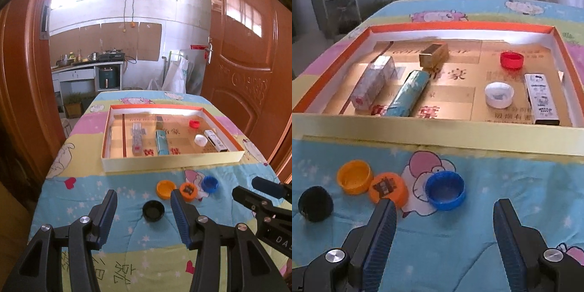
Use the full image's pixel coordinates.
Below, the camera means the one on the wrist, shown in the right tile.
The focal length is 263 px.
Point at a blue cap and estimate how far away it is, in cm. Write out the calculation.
Position in the image: (446, 189)
Endpoints: (425, 193), (465, 188)
Apparent span = sqrt((465 - 425)^2 + (193 - 188)^2) = 40 px
Physical span ≈ 3.0 cm
Depth = focal length * physical span / apparent span = 263 * 3.0 / 40 = 19.7 cm
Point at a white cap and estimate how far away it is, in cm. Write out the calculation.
Position in the image: (498, 94)
Endpoints: (485, 95), (513, 95)
Apparent span = 513 - 485 = 28 px
Physical span ≈ 2.9 cm
Depth = focal length * physical span / apparent span = 263 * 2.9 / 28 = 27.2 cm
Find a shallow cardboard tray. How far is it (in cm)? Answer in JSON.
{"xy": [443, 138], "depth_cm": 22.9}
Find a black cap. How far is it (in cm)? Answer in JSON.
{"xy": [315, 204], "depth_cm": 19.1}
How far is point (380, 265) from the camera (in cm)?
8.7
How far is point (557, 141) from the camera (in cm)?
20.8
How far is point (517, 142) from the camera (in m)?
0.217
